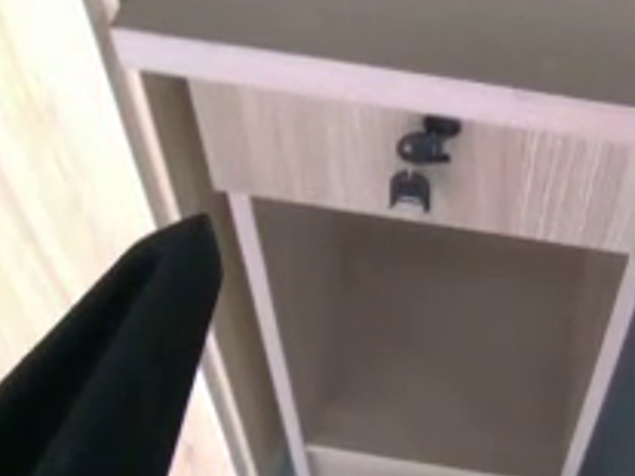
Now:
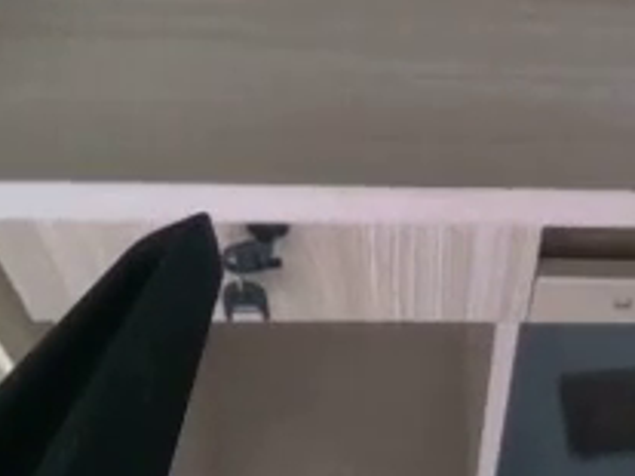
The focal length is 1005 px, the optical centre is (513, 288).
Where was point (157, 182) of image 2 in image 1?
[357, 64]
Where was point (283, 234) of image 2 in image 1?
[454, 133]
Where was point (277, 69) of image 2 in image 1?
out of view
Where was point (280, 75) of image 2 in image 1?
out of view
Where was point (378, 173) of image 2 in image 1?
[552, 83]
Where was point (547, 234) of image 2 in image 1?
out of view
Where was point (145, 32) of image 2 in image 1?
out of view
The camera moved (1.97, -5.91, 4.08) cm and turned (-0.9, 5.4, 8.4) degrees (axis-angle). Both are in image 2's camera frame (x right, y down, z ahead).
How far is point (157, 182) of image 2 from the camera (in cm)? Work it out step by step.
Same point in image 1: (357, 64)
Lens distortion: small
With the camera's turn undone = (357, 64) rotated by (0.9, -5.4, -8.4) degrees = (225, 75)
Shift in y = 75 − 182 = -107 px
Pixels from centre = 75 − 288 = -213 px
Depth = (focal length × move down − pixels from centre × move ahead) ÷ shift = (1005 × (-5.91) − (-213) × 4.08) ÷ (-107) = (-5939.55 − (-869.04)) ÷ (-107) = -5070.51 ÷ (-107) = 47.4 cm
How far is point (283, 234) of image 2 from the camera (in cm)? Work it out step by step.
Same point in image 1: (454, 133)
Lens distortion: small
With the camera's turn undone = (454, 133) rotated by (0.9, -5.4, -8.4) degrees = (335, 132)
Shift in y = 132 − 234 = -102 px
Pixels from centre = 132 − 288 = -156 px
Depth = (focal length × move down − pixels from centre × move ahead) ÷ shift = (1005 × (-5.91) − (-156) × 4.08) ÷ (-102) = (-5939.55 − (-636.48)) ÷ (-102) = -5303.07 ÷ (-102) = 52.0 cm
